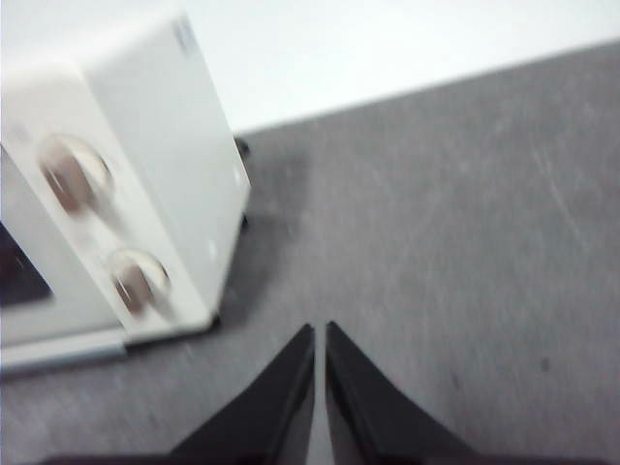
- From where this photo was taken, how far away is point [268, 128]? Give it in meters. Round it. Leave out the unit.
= 0.72
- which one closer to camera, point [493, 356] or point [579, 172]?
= point [493, 356]
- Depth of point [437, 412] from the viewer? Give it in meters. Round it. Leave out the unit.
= 0.24
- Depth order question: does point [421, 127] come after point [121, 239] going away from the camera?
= Yes.
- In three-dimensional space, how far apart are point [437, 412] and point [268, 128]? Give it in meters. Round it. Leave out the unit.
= 0.57
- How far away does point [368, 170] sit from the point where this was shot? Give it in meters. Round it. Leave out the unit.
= 0.51
